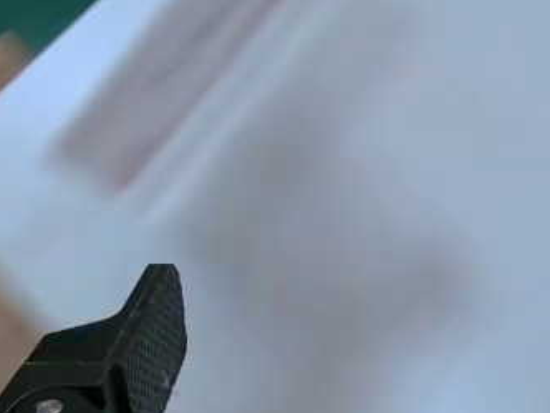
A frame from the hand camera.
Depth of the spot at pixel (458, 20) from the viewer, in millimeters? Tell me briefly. Roughly 381 mm.
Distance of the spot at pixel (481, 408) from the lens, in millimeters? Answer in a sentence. It's 339 mm away.
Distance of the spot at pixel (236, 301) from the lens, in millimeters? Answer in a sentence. Its depth is about 360 mm.
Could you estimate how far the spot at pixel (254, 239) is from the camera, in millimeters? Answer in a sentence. The depth is 364 mm.
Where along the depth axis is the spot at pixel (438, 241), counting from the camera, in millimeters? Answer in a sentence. Its depth is about 358 mm.
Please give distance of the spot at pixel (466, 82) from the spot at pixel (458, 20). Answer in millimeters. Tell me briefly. Approximately 34 mm.
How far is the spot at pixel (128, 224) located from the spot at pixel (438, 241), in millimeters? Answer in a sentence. I'd say 155 mm.
